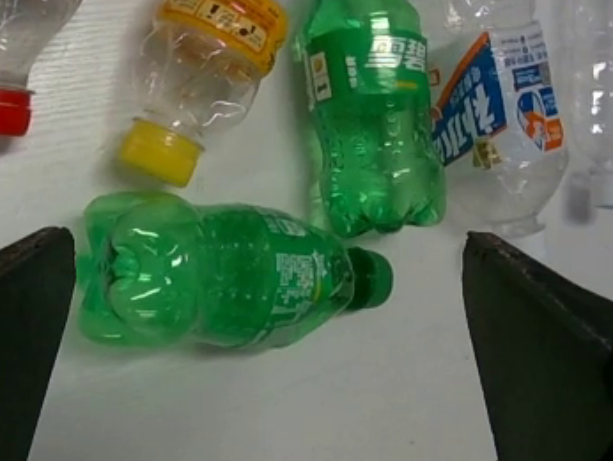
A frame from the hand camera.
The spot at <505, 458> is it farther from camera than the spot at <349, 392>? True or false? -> false
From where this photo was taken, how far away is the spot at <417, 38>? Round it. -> 0.33 m
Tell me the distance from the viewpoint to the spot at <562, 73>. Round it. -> 0.48 m
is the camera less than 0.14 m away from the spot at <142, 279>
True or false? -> false
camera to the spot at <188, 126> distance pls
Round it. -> 0.29 m
